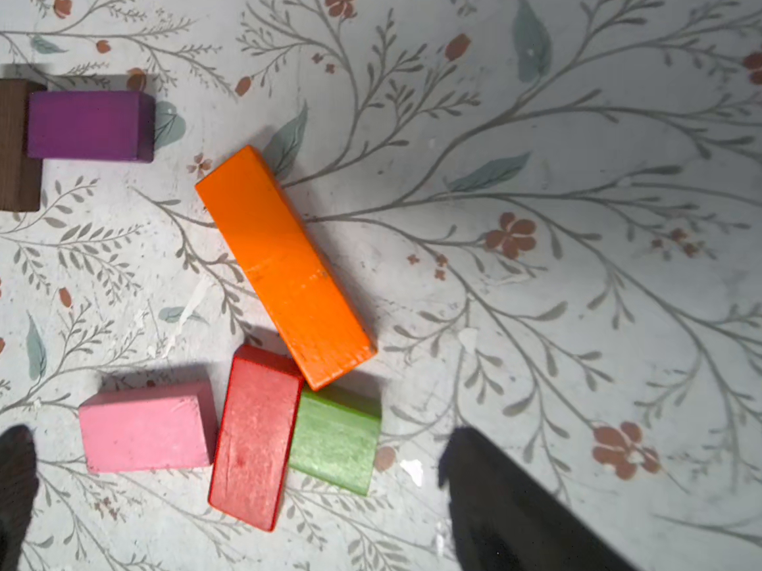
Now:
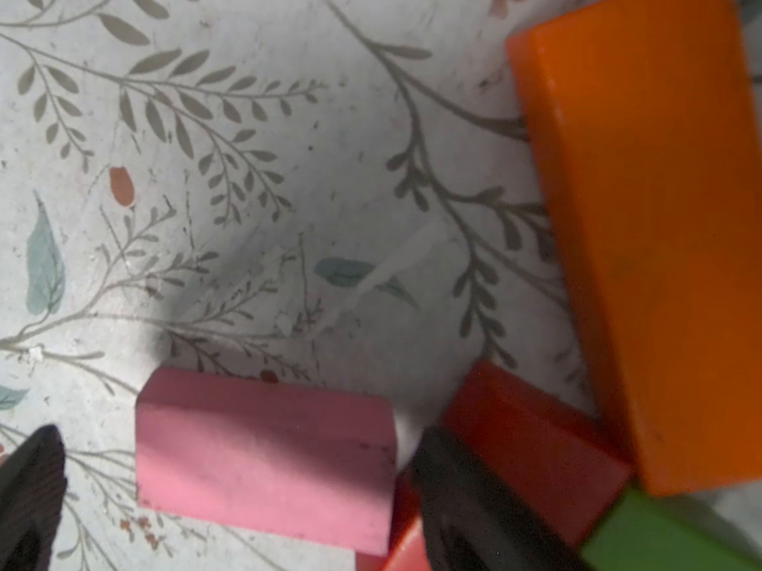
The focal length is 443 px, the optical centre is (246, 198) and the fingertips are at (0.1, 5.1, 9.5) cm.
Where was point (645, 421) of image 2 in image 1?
[295, 350]
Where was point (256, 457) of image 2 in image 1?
[137, 425]
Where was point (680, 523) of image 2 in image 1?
[328, 402]
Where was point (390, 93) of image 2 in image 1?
[169, 222]
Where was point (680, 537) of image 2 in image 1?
[330, 409]
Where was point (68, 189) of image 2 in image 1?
[41, 305]
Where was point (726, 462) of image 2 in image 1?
[335, 361]
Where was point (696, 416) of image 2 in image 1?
[313, 341]
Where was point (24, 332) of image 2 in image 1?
[30, 392]
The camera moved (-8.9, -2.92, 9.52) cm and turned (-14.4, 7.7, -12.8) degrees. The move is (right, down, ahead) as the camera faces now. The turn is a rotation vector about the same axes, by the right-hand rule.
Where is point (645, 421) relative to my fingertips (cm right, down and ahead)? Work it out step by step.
Match in image 1: (295, 350)
Lens distortion: small
Without the rotation = (295, 350) rotated by (14.4, -7.7, 12.8) degrees = (213, 234)
Shift in x = 213 - 645 = -432 px
Pixels from centre = 213 - 246 = -33 px
Depth = (focal length * move right - pixels from centre * move ahead) / shift = (443 * (-8.9) - (-33) * 9.52) / (-432) = (-3942.7 - (-314.16)) / (-432) = -3628.54 / (-432) = 8.4 cm
Right of the camera ≈ 7.6 cm
Down from the camera ≈ 3.9 cm
Offset = (right, down, depth) - fingertips = (7.6, 3.9, 8.4) - (0.1, 5.1, 9.5) = (7.5, -1.2, -1.1) cm
Would the fingertips close on that exact spot? no
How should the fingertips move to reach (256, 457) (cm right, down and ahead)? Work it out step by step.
Match in image 1: (137, 425)
Lens distortion: small
Without the rotation = (137, 425) rotated by (14.4, -7.7, 12.8) degrees = (49, 272)
Shift in x = 49 - 256 = -207 px
Pixels from centre = 49 - 246 = -197 px
Depth = (focal length * move right - pixels from centre * move ahead) / shift = (443 * (-8.9) - (-197) * 9.52) / (-207) = (-3942.7 - (-1875.44)) / (-207) = -2067.26 / (-207) = 10.0 cm
Right of the camera ≈ 0.2 cm
Down from the camera ≈ 5.4 cm
Offset = (right, down, depth) - fingertips = (0.2, 5.4, 10.0) - (0.1, 5.1, 9.5) = (0.1, 0.3, 0.5) cm
Would the fingertips close on that exact spot? yes
